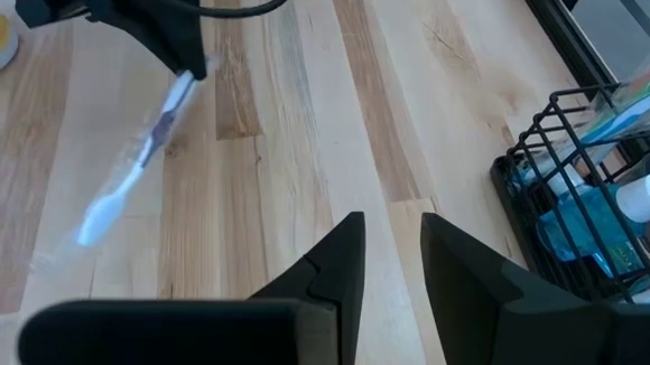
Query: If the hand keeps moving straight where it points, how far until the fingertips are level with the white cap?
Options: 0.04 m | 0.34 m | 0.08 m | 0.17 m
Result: 0.08 m
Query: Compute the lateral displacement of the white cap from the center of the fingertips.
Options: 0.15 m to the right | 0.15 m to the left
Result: 0.15 m to the right
